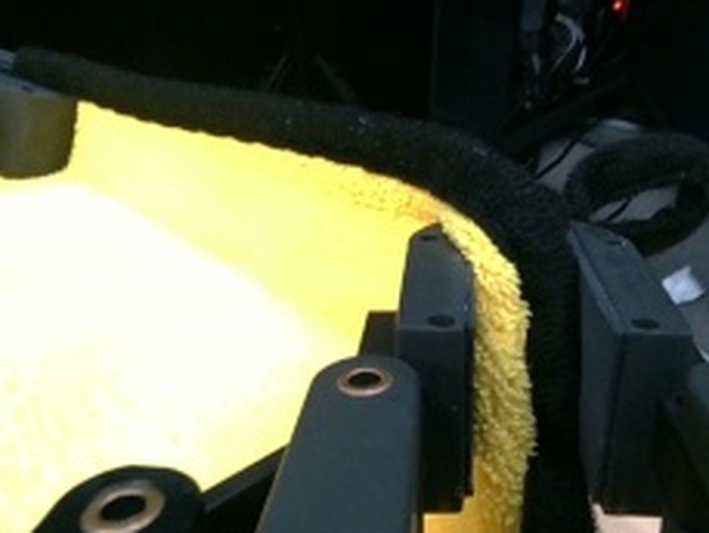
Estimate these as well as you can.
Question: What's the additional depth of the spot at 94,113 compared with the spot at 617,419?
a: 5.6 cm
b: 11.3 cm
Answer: b

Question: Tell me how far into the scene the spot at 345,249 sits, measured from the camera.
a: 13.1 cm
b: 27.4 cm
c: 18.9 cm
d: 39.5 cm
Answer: a

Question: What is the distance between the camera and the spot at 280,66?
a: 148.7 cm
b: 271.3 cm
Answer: a

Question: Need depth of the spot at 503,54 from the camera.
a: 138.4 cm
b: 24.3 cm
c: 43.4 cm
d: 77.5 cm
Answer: a

